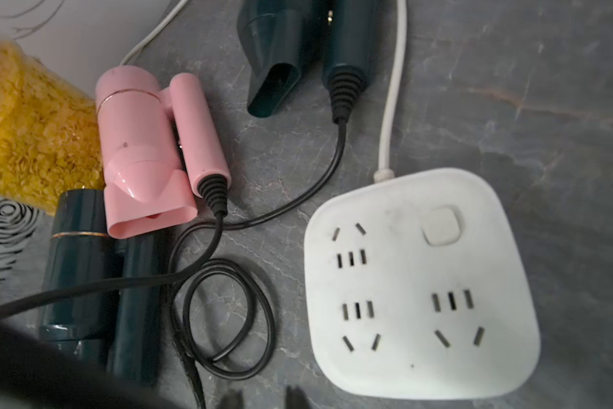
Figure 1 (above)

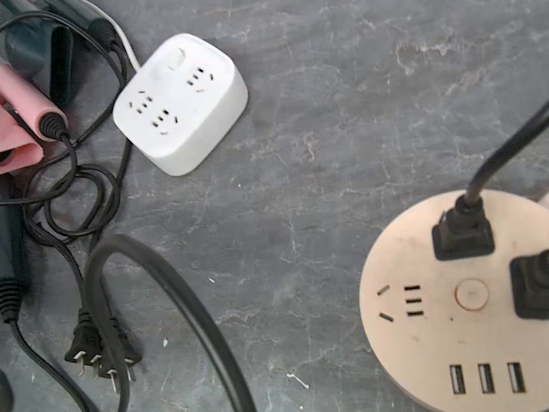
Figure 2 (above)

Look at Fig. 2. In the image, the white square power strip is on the left.
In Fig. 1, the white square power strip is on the right.
